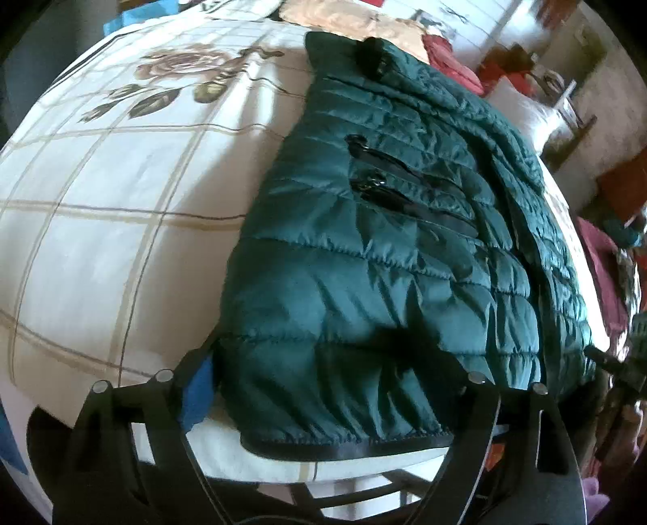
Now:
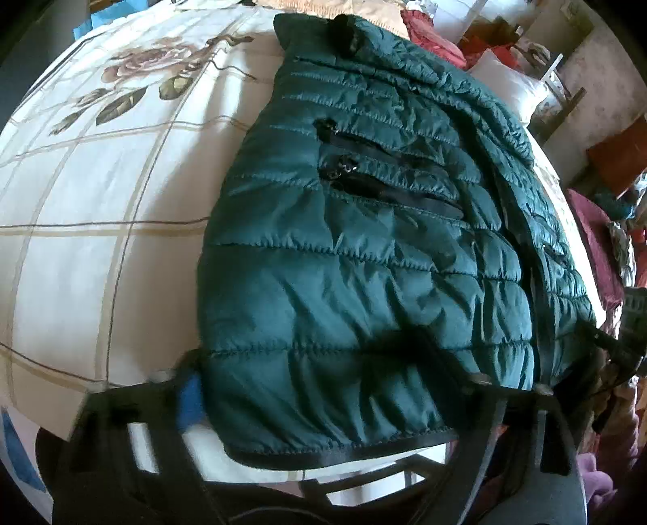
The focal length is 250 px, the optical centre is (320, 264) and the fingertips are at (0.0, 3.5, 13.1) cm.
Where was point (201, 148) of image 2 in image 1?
[236, 151]
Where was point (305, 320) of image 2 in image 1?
[333, 316]
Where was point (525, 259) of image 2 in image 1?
[533, 278]
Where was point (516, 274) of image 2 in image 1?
[525, 290]
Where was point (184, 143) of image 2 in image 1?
[219, 146]
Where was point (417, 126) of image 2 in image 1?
[437, 149]
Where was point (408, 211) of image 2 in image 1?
[429, 226]
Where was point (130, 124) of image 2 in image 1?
[164, 121]
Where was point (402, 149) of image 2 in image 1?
[423, 170]
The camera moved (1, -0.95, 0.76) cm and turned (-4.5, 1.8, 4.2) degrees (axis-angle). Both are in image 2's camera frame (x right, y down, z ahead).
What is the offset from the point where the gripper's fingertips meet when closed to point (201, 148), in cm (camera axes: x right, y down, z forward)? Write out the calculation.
Same point in image 1: (236, 151)
Lens distortion: too large to triangulate
Depth by eye ≈ 15.3 cm
Right of the camera ≈ -8.6 cm
Down from the camera ≈ -8.5 cm
From the fingertips = (right, down, depth) - fingertips = (-8.6, -8.5, 15.3) - (0.0, 3.5, 13.1) = (-8.6, -12.0, 2.2) cm
Would the fingertips close on that exact spot? no
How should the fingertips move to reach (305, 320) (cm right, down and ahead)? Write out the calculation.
Same point in image 1: (333, 316)
Lens distortion: small
Corrected for the turn = (333, 316) rotated by (4.5, -1.8, -4.2) degrees = (328, 295)
Parallax in y = 295 - 320 = -25 px
Pixels from centre = 295 - 264 = 31 px
Depth = (focal length * move down - pixels from centre * move ahead) / parallax = (250 * (-0.95) - 31 * 0.76) / (-25) = (-237.5 - 23.56) / (-25) = -261.06 / (-25) = 10.4 cm
Right of the camera = (x - centre x) * depth / focal length = (305 - 320) * 10.4 / 250 = -0.6 cm
Down from the camera = (y - centre y) * depth / focal length = (320 - 264) * 10.4 / 250 = 2.3 cm
From the fingertips = (right, down, depth) - fingertips = (-0.6, 2.3, 10.4) - (0.0, 3.5, 13.1) = (-0.6, -1.2, -2.7) cm
Would the fingertips close on that exact spot? maybe
